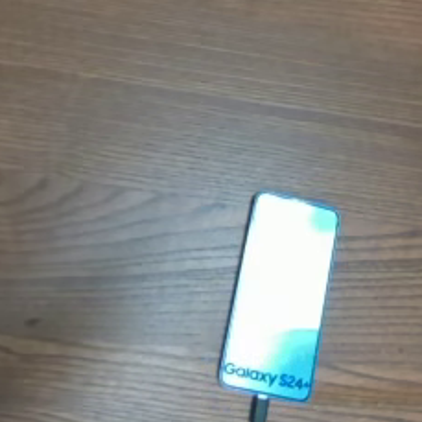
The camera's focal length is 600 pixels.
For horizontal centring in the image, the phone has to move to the left.
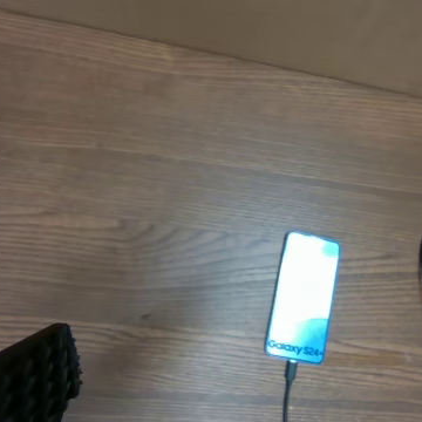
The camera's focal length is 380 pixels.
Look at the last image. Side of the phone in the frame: right.
